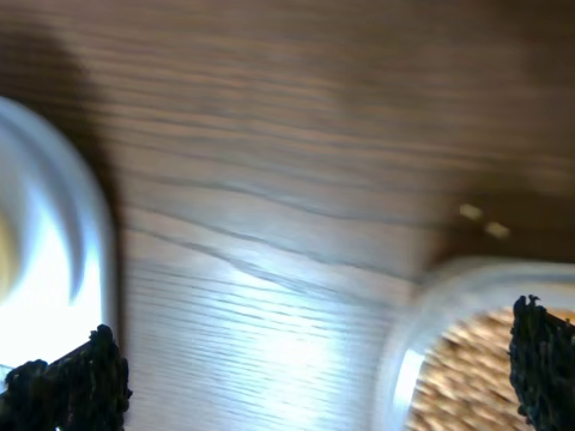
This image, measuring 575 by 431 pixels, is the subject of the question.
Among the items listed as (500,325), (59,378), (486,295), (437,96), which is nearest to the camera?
(59,378)

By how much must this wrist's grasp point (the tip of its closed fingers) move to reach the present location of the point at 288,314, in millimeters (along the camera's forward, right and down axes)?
(127, -3, 22)

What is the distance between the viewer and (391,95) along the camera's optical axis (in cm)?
18.0

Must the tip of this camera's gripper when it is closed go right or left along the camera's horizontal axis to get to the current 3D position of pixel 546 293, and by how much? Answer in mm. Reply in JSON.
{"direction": "right", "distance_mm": 78}

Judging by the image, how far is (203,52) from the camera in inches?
7.59

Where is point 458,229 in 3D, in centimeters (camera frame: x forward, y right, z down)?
(18.9, 8.5, 0.7)

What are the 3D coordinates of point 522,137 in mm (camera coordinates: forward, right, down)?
(172, 108, -36)

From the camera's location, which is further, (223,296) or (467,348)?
(223,296)

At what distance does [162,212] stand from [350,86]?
0.12 metres

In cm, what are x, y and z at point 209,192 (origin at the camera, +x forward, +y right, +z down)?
(21.2, -4.2, -1.3)

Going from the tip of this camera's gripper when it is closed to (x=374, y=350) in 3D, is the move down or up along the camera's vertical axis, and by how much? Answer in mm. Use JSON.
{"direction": "down", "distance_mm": 41}

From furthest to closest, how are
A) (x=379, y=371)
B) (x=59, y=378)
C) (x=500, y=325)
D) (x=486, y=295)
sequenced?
(x=379, y=371) > (x=500, y=325) > (x=486, y=295) > (x=59, y=378)

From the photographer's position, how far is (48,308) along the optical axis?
210 millimetres

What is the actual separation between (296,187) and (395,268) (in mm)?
67

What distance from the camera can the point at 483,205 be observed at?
184mm

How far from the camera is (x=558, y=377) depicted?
0.07 m

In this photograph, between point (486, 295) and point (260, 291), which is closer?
point (486, 295)

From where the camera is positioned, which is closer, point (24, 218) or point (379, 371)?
point (24, 218)

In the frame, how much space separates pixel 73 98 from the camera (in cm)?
21.4

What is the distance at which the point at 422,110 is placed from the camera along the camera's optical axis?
0.18 meters

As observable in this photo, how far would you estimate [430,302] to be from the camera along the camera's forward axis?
131mm

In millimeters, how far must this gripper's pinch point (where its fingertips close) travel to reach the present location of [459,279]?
66

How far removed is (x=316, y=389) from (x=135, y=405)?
0.413 ft

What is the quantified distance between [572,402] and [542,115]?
13.8cm

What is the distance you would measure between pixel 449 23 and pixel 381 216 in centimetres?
9.3

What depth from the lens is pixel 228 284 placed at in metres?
0.23

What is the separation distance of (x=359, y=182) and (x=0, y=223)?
0.576ft
